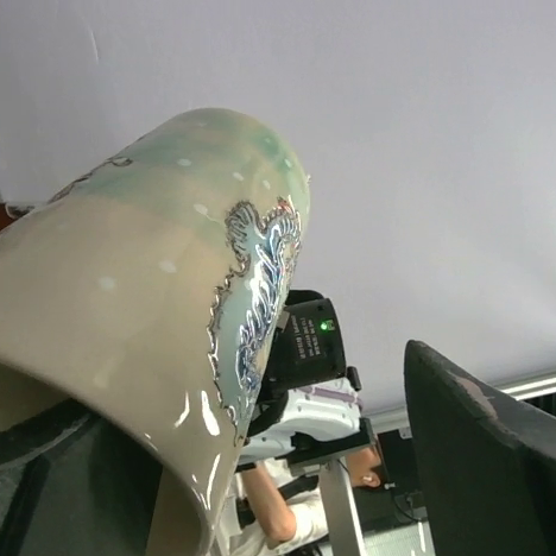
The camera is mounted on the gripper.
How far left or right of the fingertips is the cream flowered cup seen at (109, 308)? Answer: 1.4in left
